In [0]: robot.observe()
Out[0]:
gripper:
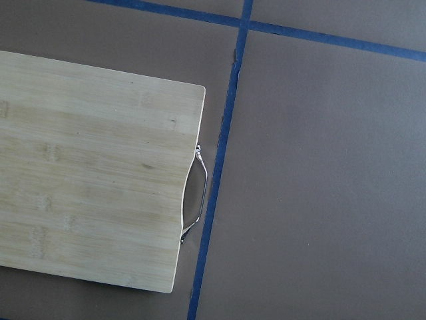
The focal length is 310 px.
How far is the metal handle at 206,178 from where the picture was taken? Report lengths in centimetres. 36.1
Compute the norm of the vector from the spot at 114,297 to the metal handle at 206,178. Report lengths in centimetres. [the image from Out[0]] 18.0
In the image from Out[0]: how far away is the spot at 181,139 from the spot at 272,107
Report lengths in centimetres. 11.1
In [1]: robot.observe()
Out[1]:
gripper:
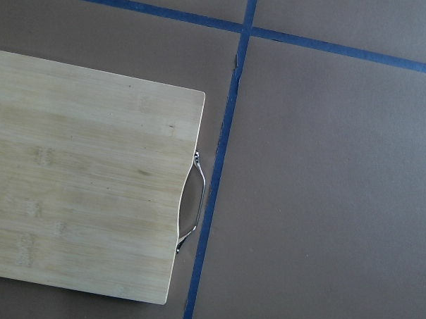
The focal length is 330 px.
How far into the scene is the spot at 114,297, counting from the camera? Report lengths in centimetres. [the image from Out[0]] 36.9
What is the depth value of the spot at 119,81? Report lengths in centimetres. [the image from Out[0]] 34.7
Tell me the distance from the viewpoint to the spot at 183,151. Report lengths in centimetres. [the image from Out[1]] 36.1
